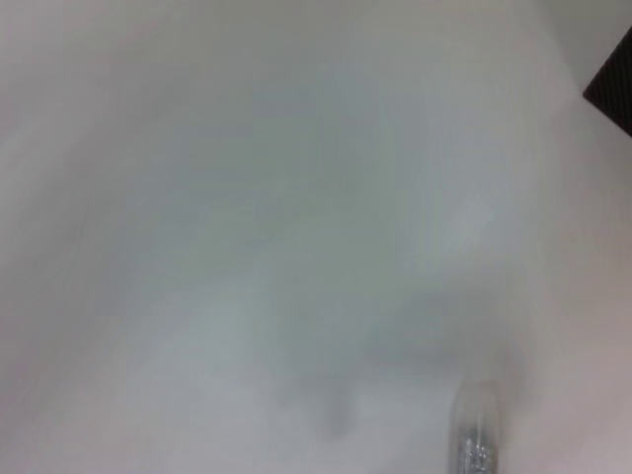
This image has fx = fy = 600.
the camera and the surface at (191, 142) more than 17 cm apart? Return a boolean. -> true
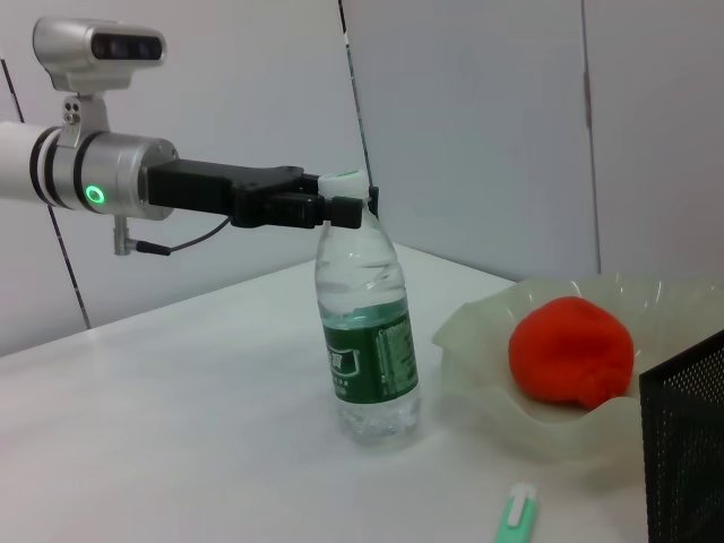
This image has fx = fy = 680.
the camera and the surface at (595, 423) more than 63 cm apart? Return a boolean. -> false
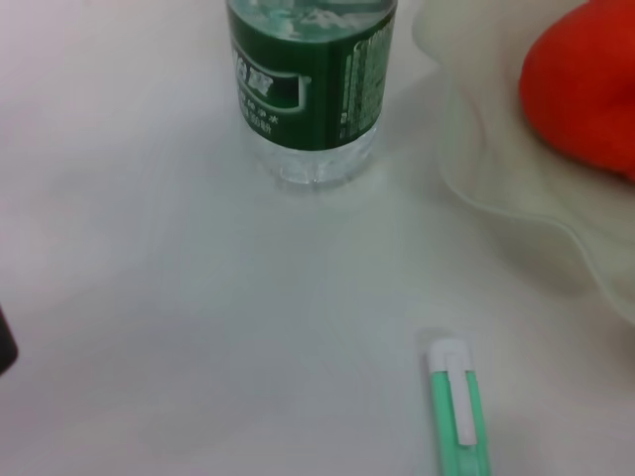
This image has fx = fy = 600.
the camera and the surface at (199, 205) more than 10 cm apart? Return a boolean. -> true
